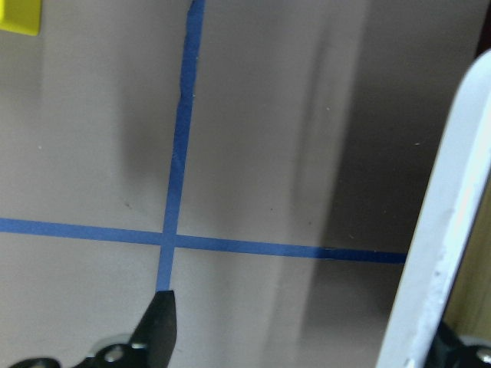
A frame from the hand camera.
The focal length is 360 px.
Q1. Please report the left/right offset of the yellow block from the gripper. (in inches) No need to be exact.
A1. Left 5 inches

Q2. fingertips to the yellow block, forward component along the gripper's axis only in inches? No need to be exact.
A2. 2 inches

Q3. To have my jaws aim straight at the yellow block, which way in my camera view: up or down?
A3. Up

